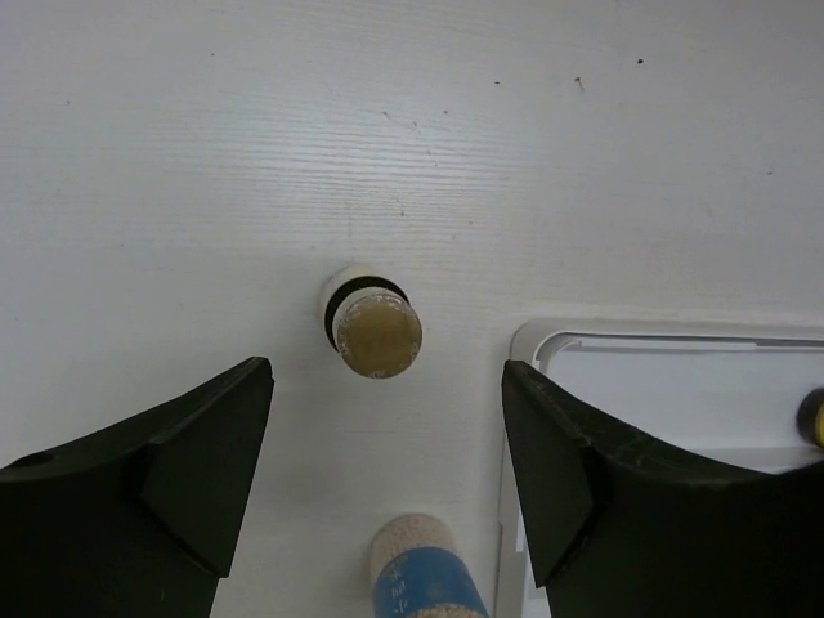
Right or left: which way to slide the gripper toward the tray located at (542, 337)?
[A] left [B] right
[B] right
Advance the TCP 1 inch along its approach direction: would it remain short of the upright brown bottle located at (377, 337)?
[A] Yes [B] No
[B] No
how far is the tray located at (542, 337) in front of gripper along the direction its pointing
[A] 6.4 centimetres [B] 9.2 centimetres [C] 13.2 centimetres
[B] 9.2 centimetres
